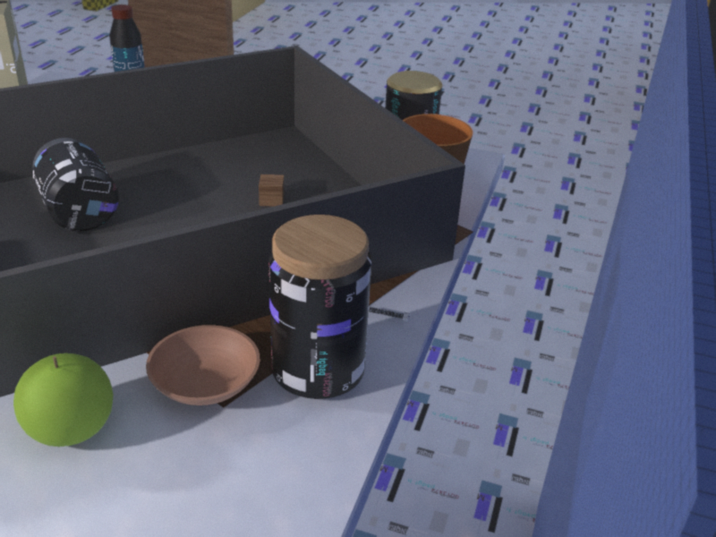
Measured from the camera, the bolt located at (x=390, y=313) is 31.3 inches away.
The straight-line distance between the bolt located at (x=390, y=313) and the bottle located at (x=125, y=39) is 26.0 inches.
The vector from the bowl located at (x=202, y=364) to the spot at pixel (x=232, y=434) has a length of 3.5 inches.
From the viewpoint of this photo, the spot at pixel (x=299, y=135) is 44.6 inches away.
